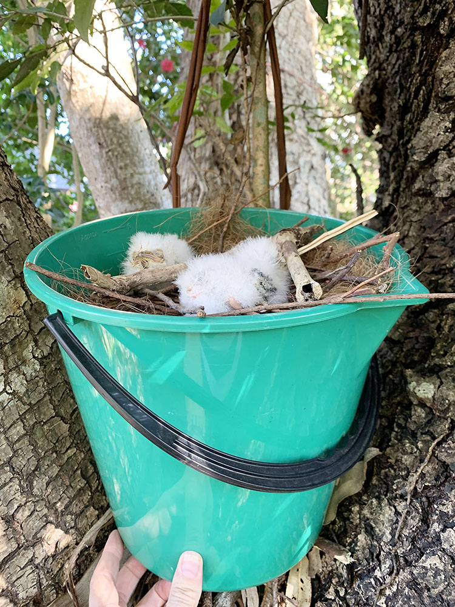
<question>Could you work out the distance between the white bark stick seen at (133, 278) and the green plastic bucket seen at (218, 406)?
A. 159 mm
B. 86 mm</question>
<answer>A. 159 mm</answer>
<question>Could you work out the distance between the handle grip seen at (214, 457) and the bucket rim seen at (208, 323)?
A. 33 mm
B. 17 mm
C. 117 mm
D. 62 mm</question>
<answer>C. 117 mm</answer>
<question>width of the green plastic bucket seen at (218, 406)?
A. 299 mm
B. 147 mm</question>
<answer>A. 299 mm</answer>
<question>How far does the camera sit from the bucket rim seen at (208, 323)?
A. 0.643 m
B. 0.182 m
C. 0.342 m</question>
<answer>C. 0.342 m</answer>
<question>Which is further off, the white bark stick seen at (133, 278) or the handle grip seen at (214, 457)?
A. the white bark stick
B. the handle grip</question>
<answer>A. the white bark stick</answer>
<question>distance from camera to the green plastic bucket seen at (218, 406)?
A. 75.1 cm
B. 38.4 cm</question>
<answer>B. 38.4 cm</answer>
